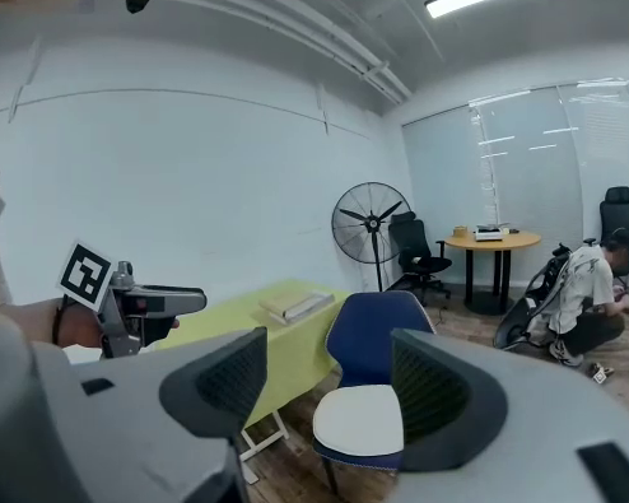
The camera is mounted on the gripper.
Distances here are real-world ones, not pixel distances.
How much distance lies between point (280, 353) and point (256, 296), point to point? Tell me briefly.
From point (280, 353) to point (256, 296) it is 0.567 metres.
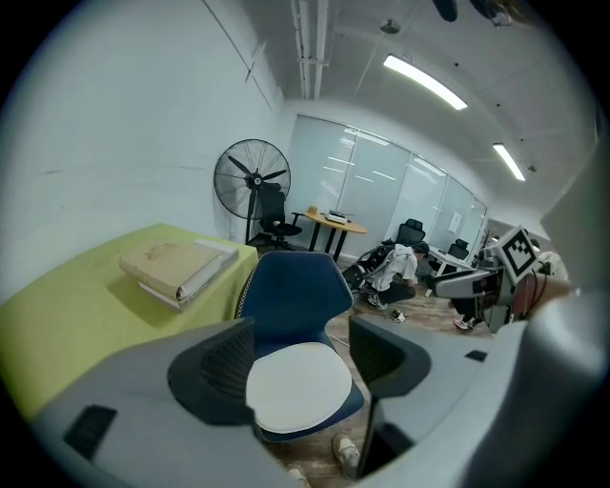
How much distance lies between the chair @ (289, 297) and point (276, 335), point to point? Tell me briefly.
From the chair @ (289, 297) to point (276, 335) it is 0.193 metres.
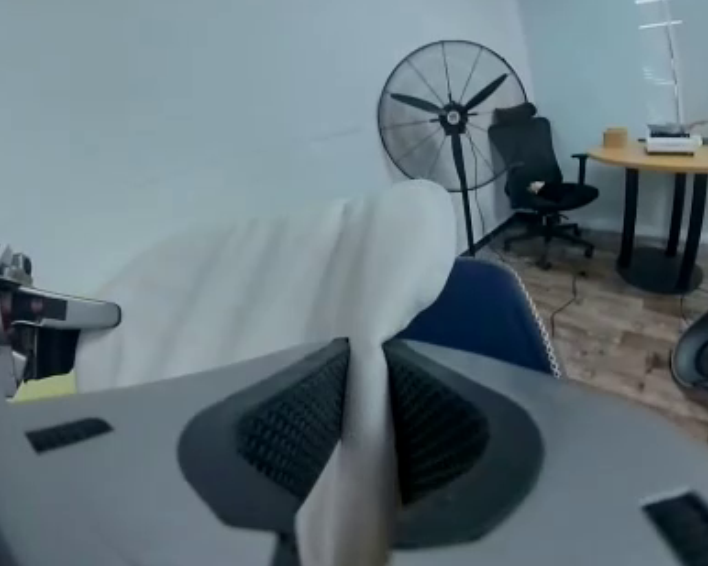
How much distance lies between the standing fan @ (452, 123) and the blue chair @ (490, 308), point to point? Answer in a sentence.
From the standing fan @ (452, 123) to the blue chair @ (490, 308) it is 1.200 metres.
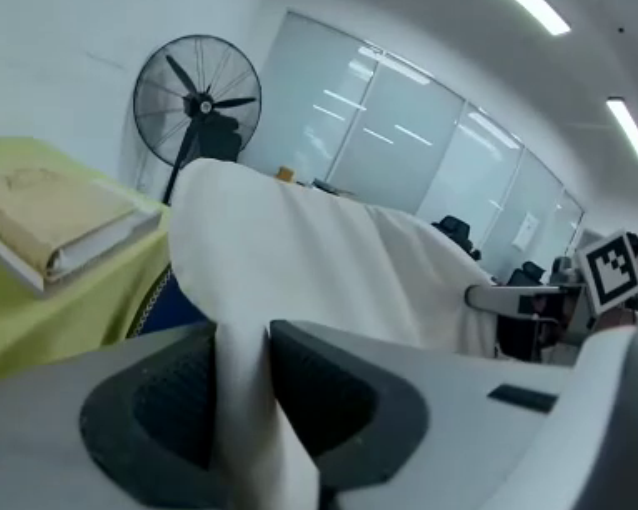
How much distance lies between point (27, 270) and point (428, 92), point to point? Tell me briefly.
From point (27, 270) to point (428, 92) it is 3.419 metres.
